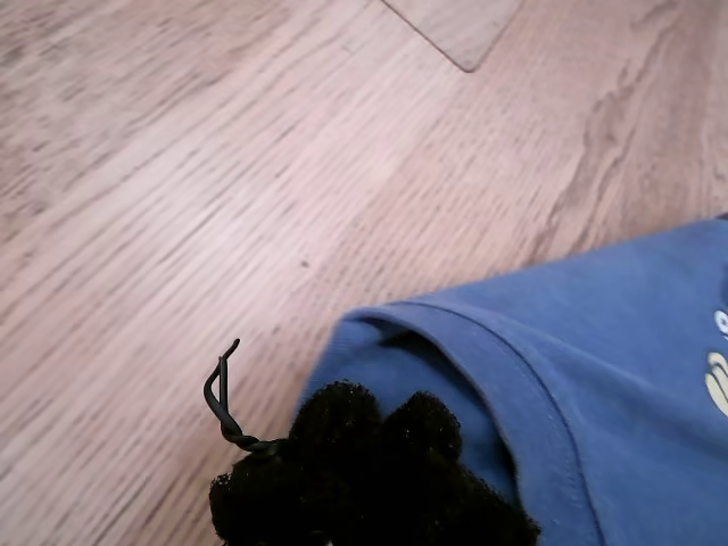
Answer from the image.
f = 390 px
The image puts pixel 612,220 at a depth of 17.4cm.
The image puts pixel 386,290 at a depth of 12.8cm.
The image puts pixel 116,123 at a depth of 11.4cm.
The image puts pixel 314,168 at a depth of 13.2cm.
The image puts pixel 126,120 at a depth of 11.6cm.
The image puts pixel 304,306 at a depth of 11.8cm.
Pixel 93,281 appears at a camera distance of 10.1cm.
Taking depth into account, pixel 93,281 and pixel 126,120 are 4.9cm apart.
